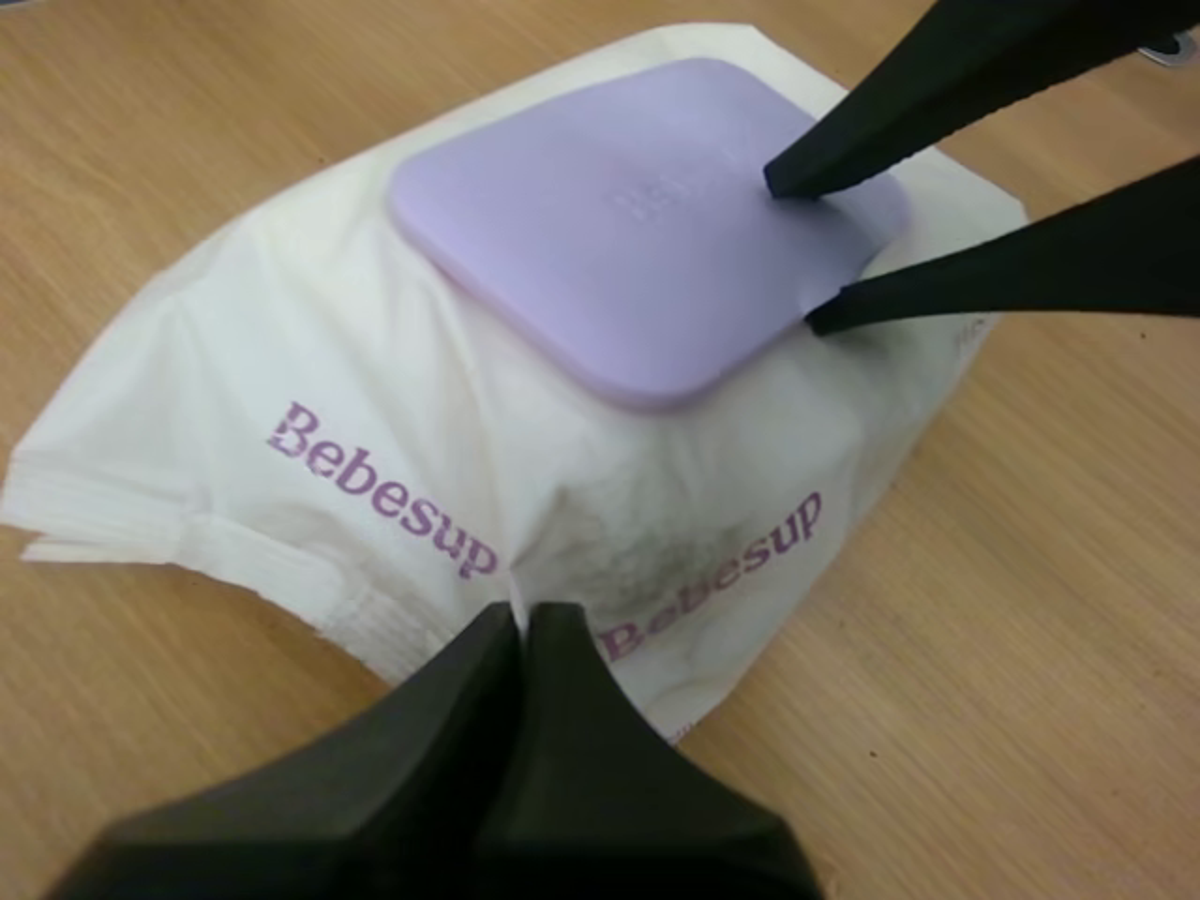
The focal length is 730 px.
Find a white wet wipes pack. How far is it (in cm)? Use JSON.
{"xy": [302, 422], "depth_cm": 12.4}
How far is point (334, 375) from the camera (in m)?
0.124
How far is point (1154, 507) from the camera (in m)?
0.241
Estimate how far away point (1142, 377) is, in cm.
27.5
